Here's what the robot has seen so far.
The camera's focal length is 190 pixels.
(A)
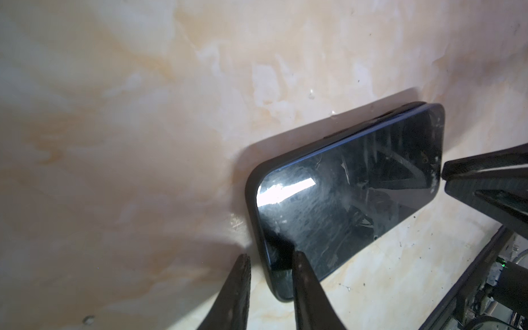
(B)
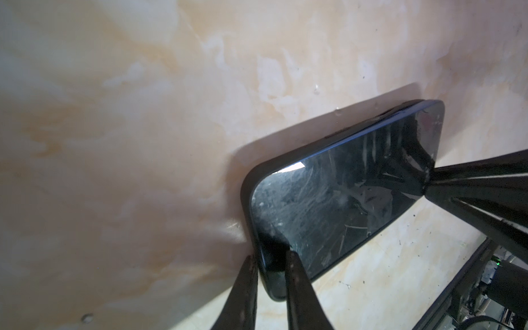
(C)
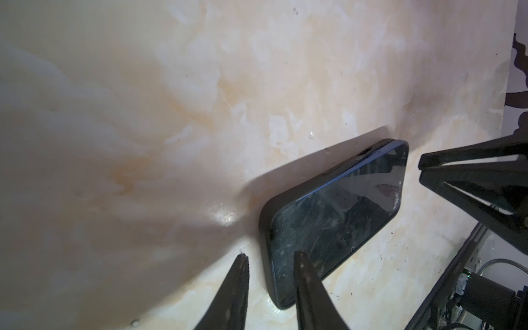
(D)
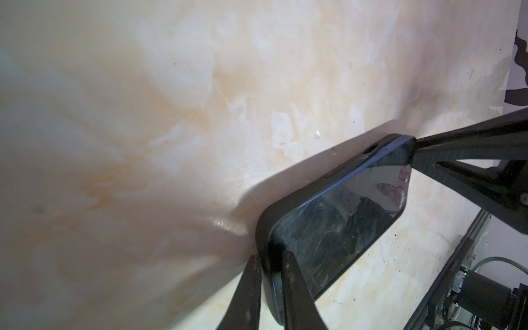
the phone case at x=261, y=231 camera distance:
95mm
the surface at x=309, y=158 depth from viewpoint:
113mm
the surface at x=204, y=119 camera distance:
78mm
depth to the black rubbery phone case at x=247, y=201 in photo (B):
80mm
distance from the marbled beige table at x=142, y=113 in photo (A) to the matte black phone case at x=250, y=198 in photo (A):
51mm
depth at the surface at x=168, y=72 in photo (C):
80mm
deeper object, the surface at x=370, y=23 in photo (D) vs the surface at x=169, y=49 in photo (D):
The surface at x=370, y=23 in photo (D)
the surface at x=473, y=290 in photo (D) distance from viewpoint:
311mm
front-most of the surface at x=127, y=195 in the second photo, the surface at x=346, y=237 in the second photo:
The surface at x=127, y=195 in the second photo
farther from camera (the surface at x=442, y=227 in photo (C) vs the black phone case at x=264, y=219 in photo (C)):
The surface at x=442, y=227 in photo (C)
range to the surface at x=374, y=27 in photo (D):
123mm
